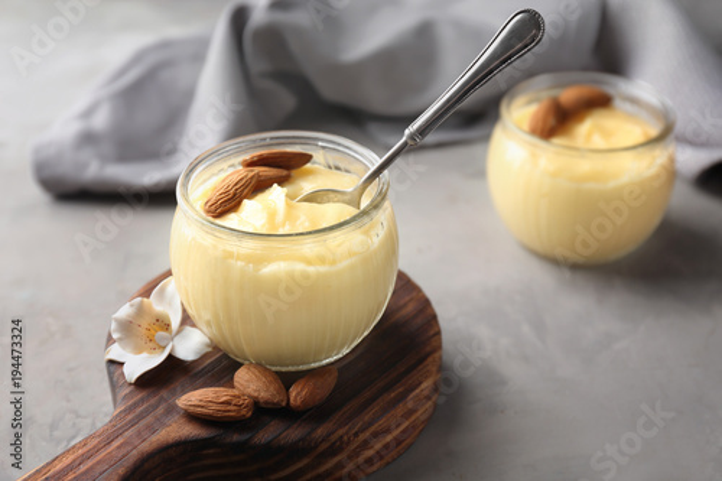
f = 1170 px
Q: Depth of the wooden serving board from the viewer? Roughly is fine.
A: About 38 cm.
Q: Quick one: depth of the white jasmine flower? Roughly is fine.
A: About 42 cm.
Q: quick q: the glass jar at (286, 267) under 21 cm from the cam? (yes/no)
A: No.
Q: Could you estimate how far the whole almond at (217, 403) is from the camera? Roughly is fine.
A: About 38 cm.
